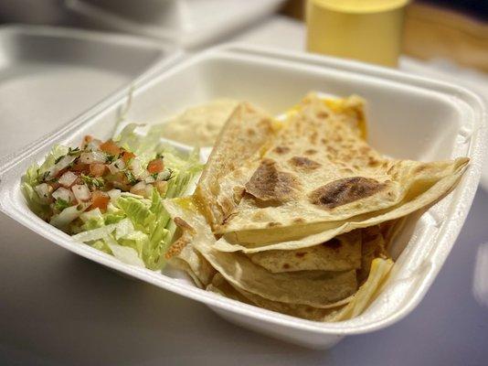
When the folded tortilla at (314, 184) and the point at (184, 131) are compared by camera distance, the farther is the point at (184, 131).
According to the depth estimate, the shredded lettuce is 39cm from the camera.
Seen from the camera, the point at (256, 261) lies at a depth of 38cm.
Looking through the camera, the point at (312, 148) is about 44cm away.
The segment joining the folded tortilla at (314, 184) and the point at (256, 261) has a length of 5cm.
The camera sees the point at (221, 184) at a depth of 41cm.
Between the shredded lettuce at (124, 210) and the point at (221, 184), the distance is 4cm.
